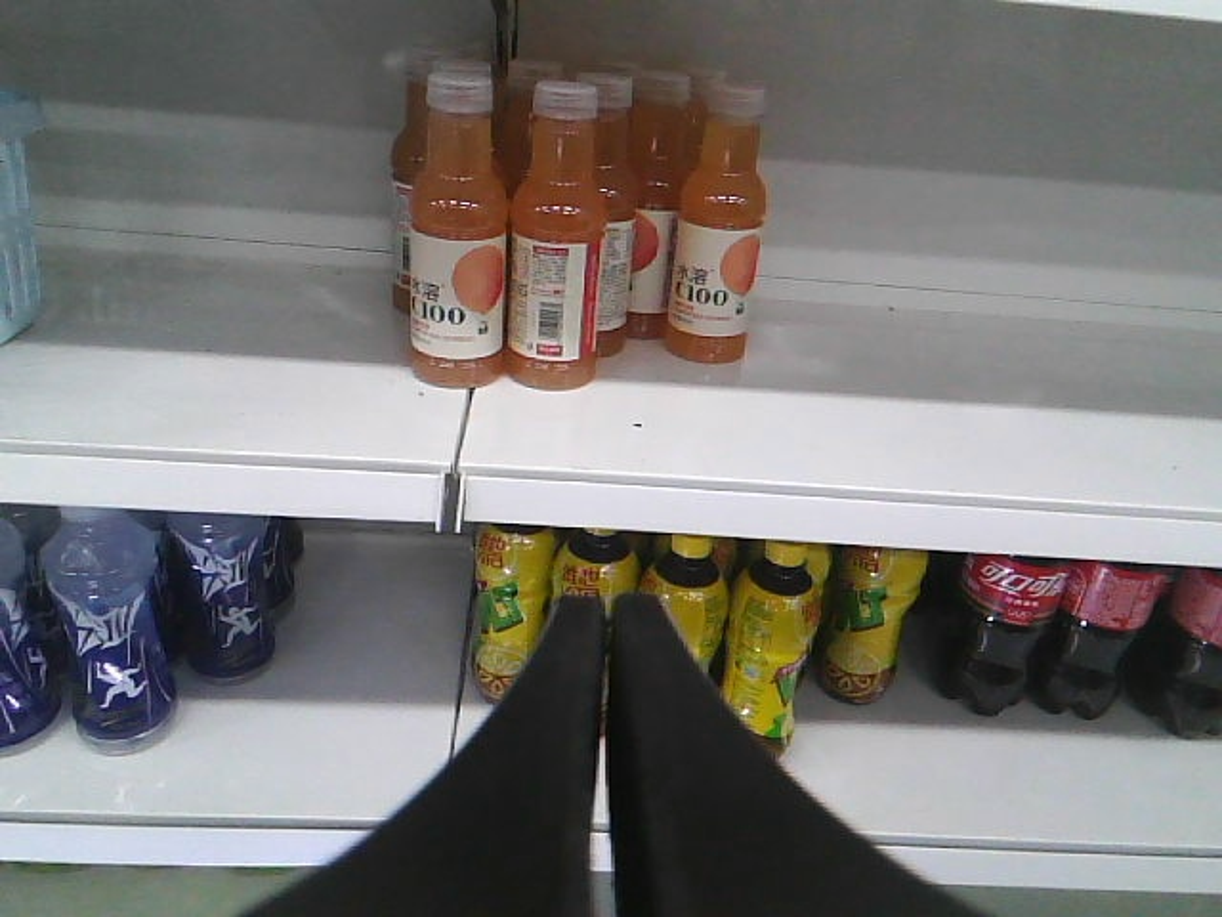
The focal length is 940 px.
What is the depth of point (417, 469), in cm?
55.0
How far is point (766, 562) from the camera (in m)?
0.692
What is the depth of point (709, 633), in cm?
70.1
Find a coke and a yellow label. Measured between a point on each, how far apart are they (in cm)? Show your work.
Coke: pixel (1007, 593), depth ≈ 77.5 cm
Yellow label: pixel (770, 631), depth ≈ 68.8 cm
Offset in the image plane ≈ 20.8 cm
Depth offset = 77.5 − 68.8 = 8.7 cm
Straight-line distance = √(offset in the image plane² + depth offset²) = √(20.8² + 8.7²) = 22.5 cm
